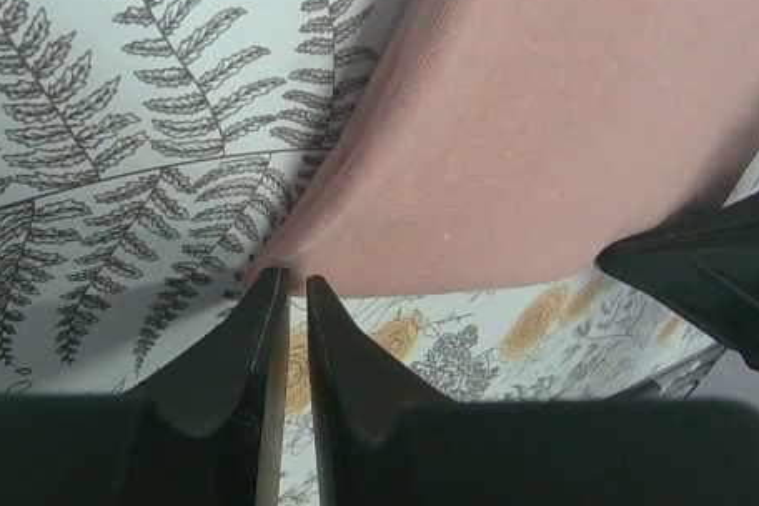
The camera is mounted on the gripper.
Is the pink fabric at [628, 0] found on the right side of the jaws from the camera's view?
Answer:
Yes.
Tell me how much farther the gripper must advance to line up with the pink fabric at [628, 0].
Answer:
7.0 centimeters.
